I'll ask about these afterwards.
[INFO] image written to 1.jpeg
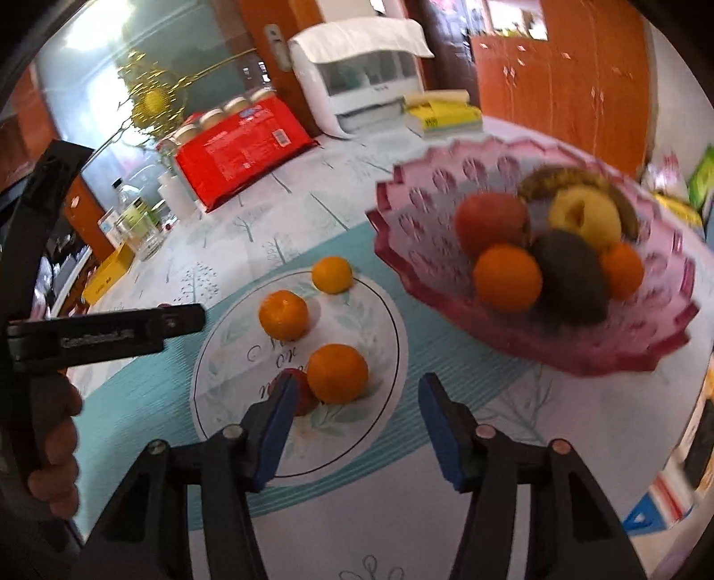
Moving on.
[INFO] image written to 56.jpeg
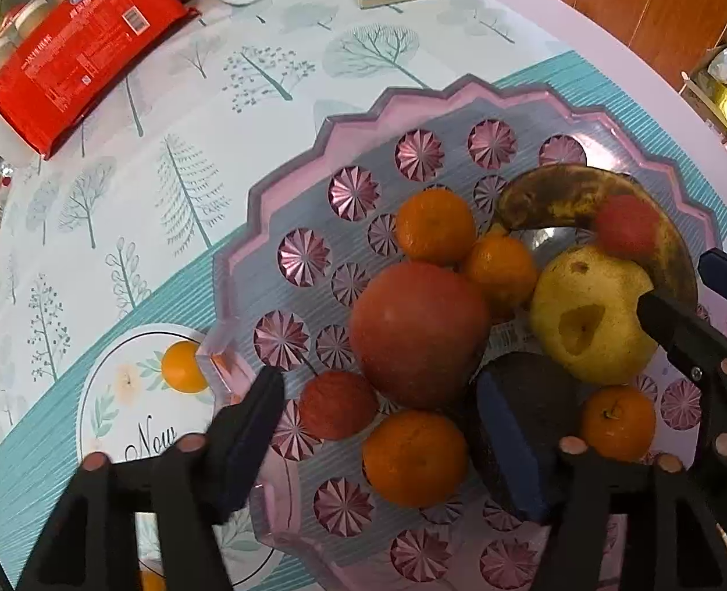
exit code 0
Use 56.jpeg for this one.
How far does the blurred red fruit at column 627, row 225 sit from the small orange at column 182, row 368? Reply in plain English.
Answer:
I'd say 24.1 cm.
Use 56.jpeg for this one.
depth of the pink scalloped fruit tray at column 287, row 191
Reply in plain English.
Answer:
I'd say 16.3 cm.
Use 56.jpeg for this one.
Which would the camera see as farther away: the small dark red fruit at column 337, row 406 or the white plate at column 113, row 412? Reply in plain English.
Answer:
That's the white plate.
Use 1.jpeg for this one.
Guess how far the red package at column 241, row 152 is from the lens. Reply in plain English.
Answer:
Close to 45.8 cm.
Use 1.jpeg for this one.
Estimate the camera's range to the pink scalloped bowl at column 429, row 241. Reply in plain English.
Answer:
Looks like 20.2 cm.
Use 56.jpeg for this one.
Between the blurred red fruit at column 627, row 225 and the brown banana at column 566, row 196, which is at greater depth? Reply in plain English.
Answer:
The brown banana is further away.
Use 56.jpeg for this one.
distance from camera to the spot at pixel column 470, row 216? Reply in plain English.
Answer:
The depth is 16.5 cm.
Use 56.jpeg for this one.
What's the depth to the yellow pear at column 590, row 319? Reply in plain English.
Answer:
About 13.5 cm from the camera.
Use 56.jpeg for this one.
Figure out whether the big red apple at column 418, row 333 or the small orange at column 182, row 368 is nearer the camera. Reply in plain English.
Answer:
The big red apple is the nearer one.
